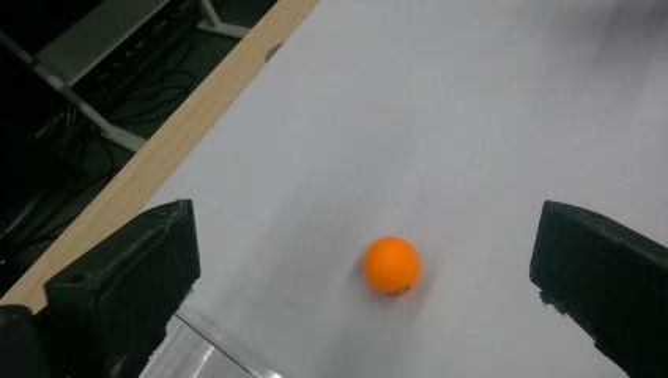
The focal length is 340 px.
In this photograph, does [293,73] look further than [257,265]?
Yes

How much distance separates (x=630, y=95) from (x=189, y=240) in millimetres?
376

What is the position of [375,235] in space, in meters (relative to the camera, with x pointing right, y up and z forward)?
(0.034, -0.038, 0.282)

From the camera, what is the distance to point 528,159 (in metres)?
0.286

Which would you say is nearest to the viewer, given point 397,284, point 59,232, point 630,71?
point 397,284

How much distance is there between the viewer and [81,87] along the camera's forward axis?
1.693m

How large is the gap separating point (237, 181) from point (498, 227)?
0.242 m

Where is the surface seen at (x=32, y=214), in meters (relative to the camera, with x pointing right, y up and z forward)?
(-1.273, -0.108, 1.430)

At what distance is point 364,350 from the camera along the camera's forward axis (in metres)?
0.239

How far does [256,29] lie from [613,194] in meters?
0.484

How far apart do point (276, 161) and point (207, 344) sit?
17.5 cm

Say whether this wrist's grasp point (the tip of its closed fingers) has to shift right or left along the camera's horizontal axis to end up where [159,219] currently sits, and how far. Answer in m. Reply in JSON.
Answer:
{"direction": "left", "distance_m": 0.047}

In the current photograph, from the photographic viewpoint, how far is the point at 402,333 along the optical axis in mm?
240

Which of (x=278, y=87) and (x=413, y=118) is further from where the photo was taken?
(x=278, y=87)

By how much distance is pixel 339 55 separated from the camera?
0.410 meters

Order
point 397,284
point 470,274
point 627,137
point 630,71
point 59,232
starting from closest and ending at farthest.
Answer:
point 397,284 → point 470,274 → point 627,137 → point 630,71 → point 59,232

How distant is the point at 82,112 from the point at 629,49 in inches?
69.13

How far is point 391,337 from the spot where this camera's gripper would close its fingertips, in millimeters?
162

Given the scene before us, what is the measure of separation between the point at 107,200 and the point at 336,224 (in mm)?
288

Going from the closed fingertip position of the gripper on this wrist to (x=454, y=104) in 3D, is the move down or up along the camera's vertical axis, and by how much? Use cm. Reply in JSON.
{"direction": "up", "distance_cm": 9.0}

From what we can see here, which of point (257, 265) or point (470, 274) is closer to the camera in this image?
point (470, 274)

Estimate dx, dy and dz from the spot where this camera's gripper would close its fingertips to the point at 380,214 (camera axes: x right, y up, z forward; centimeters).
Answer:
(3.0, -1.4, 17.7)

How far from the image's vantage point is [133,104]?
1728 millimetres

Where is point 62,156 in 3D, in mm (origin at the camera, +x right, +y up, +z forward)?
(-975, 117, 1216)

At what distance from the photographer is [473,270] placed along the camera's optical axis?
0.251 m

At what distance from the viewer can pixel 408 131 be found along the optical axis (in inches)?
12.98

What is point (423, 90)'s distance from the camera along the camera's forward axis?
0.353 metres
